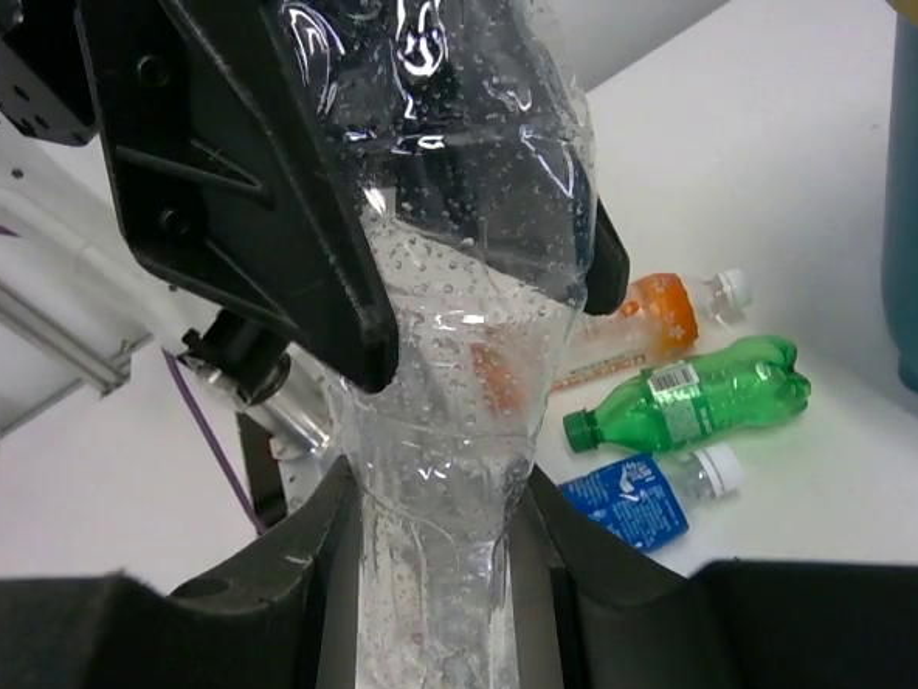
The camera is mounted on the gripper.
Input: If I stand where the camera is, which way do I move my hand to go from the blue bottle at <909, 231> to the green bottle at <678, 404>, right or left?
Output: Left
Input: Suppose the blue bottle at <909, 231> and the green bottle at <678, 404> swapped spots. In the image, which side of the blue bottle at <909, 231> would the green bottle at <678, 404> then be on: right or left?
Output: Right
